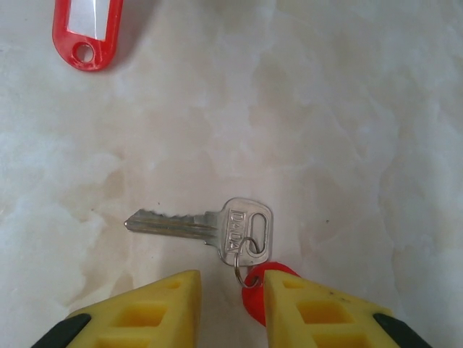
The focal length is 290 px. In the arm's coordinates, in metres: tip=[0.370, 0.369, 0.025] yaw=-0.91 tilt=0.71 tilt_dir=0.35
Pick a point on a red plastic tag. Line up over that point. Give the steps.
Red plastic tag: pixel (253, 296)
Going straight down, the gripper lands at: (225, 280)
Offset right in the image ~ 0.011 m
Offset up in the image ~ -0.006 m
Image right, in the arm's axes = (cos(yaw), sin(yaw)) = (cos(-0.91), sin(-0.91)) = (0.614, -0.790)
Image up, in the arm's axes = (-sin(yaw), cos(yaw)) = (0.790, 0.614)
Move = offset right * image right + offset up * image up = 0.011 * (0.614, -0.790) + (-0.006) * (0.790, 0.614) = (0.002, -0.012) m
New position = tip + move = (0.370, 0.369) + (0.002, -0.012) = (0.372, 0.357) m
Distance to move = sqrt(0.002**2 + (-0.012)**2) = 0.012 m
Lined up before the move (within 0.02 m)? 0.012 < 0.02, so yes
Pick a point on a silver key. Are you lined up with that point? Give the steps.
Silver key: pixel (199, 223)
Going straight down, the gripper lands at: (225, 280)
Offset right in the image ~ -0.010 m
Offset up in the image ~ 0.020 m
Image right, in the arm's axes = (cos(yaw), sin(yaw)) = (cos(-0.91), sin(-0.91)) = (0.614, -0.790)
Image up, in the arm's axes = (-sin(yaw), cos(yaw)) = (0.790, 0.614)
Move = offset right * image right + offset up * image up = -0.010 * (0.614, -0.790) + 0.020 * (0.790, 0.614) = (0.010, 0.020) m
New position = tip + move = (0.370, 0.369) + (0.010, 0.020) = (0.380, 0.389) m
Distance to move = sqrt(0.010**2 + 0.020**2) = 0.022 m
Lined up (within 0.02 m)? 0.022 >= 0.02, so no
